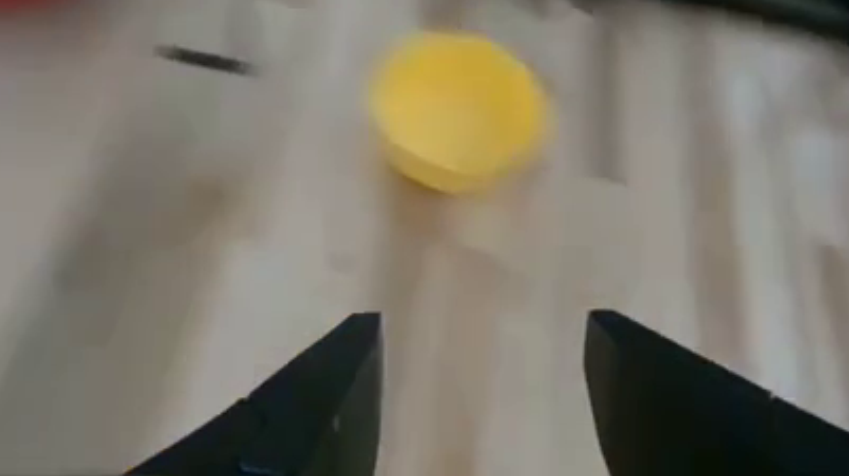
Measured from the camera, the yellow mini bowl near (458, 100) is 51 centimeters away.
